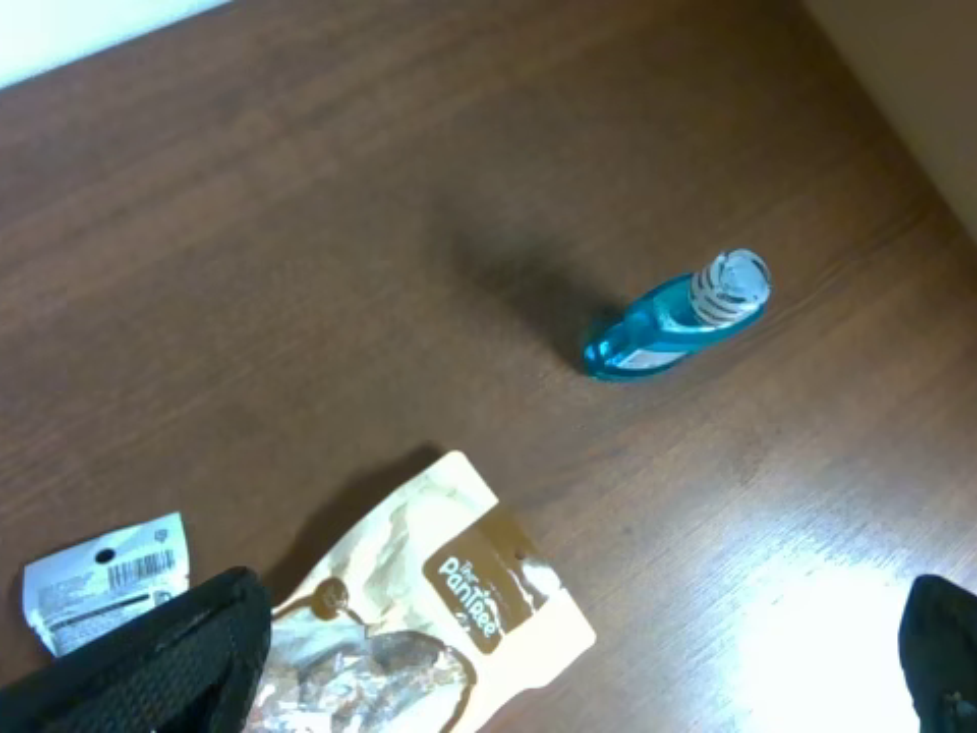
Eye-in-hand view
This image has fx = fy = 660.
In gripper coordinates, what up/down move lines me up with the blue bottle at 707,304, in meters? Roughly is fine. Move 0.04 m down.
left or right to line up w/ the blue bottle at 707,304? Hmm, right.
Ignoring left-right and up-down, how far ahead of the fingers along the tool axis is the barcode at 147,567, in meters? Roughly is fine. The barcode at 147,567: 0.22 m.
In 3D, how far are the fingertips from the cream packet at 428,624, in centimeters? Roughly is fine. I'd put it at 32 cm.
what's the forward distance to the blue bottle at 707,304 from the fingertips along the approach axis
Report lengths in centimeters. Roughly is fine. Approx. 24 cm.
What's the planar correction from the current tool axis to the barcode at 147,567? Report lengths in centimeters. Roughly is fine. Move the gripper 25 cm left and 19 cm down.
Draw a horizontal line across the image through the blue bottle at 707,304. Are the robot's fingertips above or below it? In the image, the robot's fingertips are below the blue bottle at 707,304.
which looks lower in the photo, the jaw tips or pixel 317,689 In the photo, pixel 317,689 appears lower than the jaw tips.
